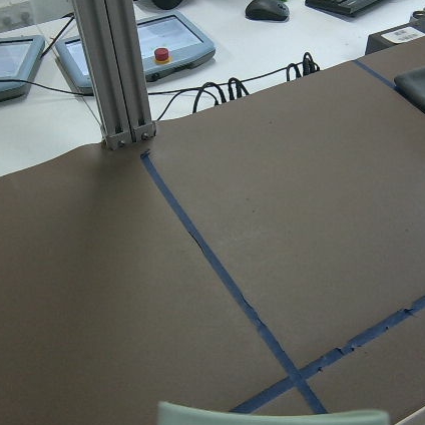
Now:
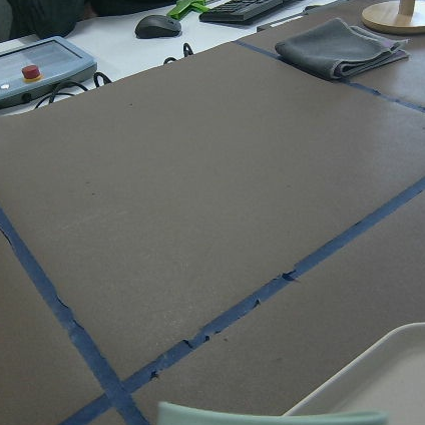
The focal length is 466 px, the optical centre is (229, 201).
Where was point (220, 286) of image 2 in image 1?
[359, 310]
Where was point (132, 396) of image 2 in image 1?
[306, 381]
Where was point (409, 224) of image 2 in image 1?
out of view
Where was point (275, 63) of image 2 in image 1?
[392, 95]
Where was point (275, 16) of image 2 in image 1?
[380, 11]
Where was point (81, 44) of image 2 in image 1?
[197, 21]
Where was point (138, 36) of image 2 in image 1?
[248, 17]
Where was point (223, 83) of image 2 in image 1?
[347, 111]
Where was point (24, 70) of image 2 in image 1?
[156, 52]
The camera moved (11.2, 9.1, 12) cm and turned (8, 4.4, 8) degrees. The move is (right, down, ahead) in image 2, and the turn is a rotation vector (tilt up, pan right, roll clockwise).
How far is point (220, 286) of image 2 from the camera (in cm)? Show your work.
Same point in image 1: (359, 310)
Lens distortion: small
With the camera's turn undone = (359, 310) rotated by (-8, -4.4, -8) degrees = (344, 361)
Parallax in x = 344 - 220 = 124 px
Pixels from centre = 344 - 229 = 115 px
Depth = (focal length · move right - pixels from centre · move ahead) / parallax = (466 · 11.2 - 115 · 12) / 124 = (5219.2 - 1380) / 124 = 3839.2 / 124 = 31.0 cm
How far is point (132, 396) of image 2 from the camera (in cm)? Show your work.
Same point in image 1: (306, 381)
Lens distortion: small
With the camera's turn undone = (306, 381) rotated by (-8, -4.4, -8) degrees = (304, 447)
Parallax in x = 304 - 132 = 172 px
Pixels from centre = 304 - 229 = 75 px
Depth = (focal length · move right - pixels from centre · move ahead) / parallax = (466 · 11.2 - 75 · 12) / 172 = (5219.2 - 900) / 172 = 4319.2 / 172 = 25.1 cm
